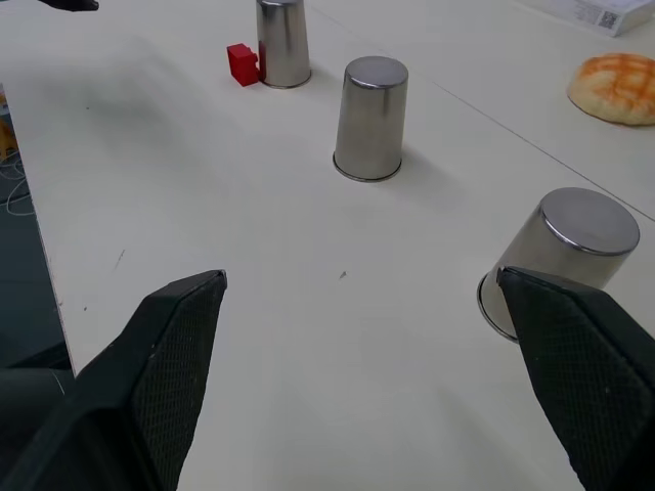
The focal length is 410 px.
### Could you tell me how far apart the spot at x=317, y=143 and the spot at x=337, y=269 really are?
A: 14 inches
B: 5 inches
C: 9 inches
B

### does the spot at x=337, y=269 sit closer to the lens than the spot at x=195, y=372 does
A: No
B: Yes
A

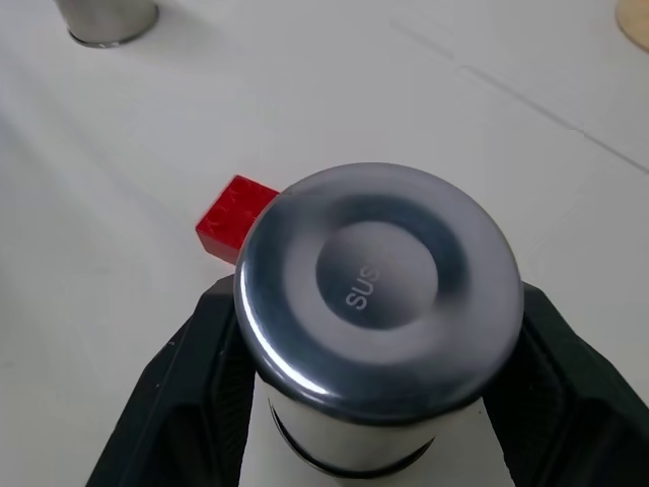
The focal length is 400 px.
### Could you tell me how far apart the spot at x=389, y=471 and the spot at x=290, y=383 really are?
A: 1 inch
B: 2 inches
B

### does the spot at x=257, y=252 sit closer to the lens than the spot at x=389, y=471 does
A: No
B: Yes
B

